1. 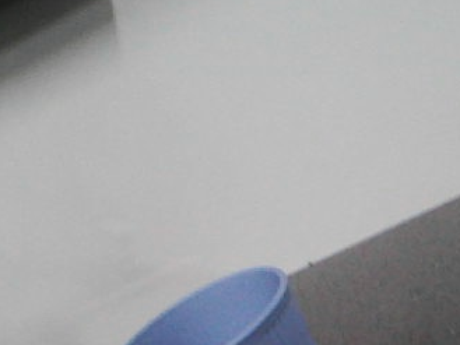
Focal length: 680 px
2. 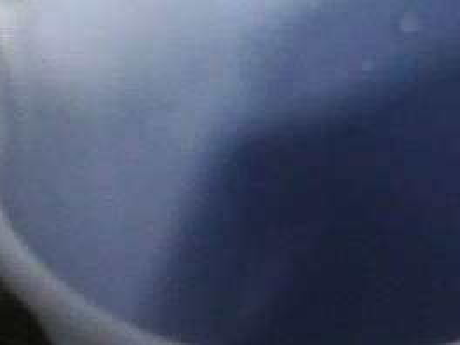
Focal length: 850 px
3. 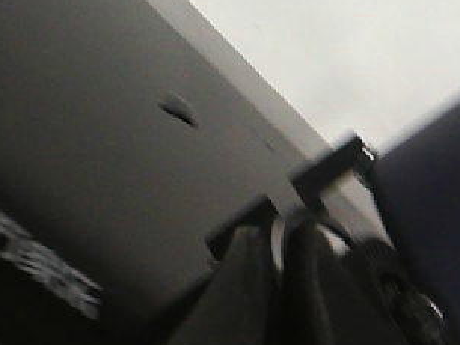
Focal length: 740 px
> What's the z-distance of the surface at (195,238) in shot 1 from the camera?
Roughly 61.4 cm.
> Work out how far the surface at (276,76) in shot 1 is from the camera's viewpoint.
About 58.0 cm from the camera.
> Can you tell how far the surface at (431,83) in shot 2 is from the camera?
Looks like 12.6 cm.
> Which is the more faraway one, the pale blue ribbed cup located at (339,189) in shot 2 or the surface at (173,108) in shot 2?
Probably the pale blue ribbed cup located at (339,189) in shot 2.
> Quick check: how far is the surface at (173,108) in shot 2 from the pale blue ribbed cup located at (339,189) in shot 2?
It comes to 3.6 cm.
